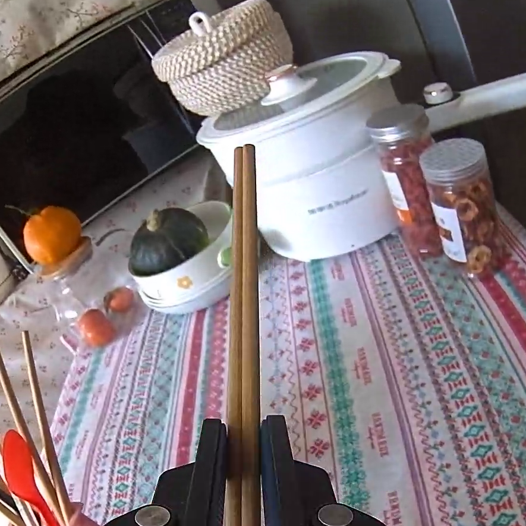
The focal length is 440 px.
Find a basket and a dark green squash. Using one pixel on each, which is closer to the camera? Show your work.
Basket: at (214, 68), depth ~ 43.8 cm
Dark green squash: at (169, 236), depth ~ 51.1 cm
Compare the depths: 43.8 < 51.1
Closer: basket
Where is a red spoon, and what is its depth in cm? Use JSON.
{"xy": [16, 454], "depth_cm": 21.6}
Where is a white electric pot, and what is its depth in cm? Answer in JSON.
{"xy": [324, 201], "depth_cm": 43.2}
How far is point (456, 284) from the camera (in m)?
0.380
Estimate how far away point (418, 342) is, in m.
0.356
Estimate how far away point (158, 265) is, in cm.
51.3
